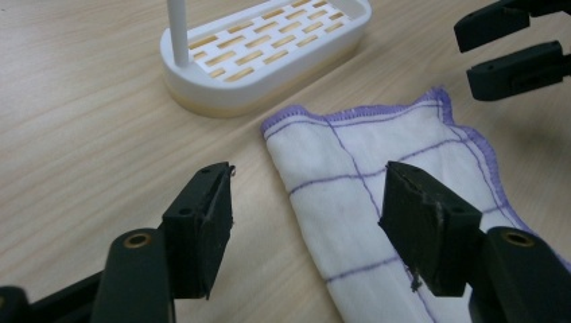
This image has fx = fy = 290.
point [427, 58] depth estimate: 245 millimetres
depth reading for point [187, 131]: 164 millimetres
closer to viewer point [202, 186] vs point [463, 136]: Point [202, 186]
